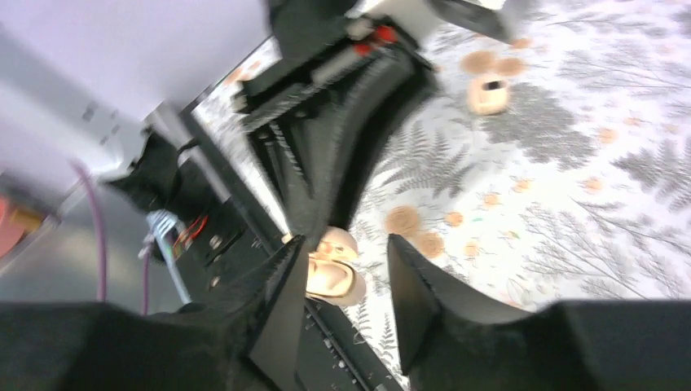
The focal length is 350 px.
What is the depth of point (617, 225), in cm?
31.9
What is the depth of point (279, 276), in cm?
9.9
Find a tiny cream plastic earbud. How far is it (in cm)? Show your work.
Pixel: (488, 89)
Opposite edges: (468, 96), (508, 93)
Size in the image = √((508 − 468)² + (96 − 93)²) = 40 px
Physical size ≈ 4.4 cm
Distance = focal length × physical size ÷ size in the image = 350 × 4.4 ÷ 40 = 38.5 cm
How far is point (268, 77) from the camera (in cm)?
19.0
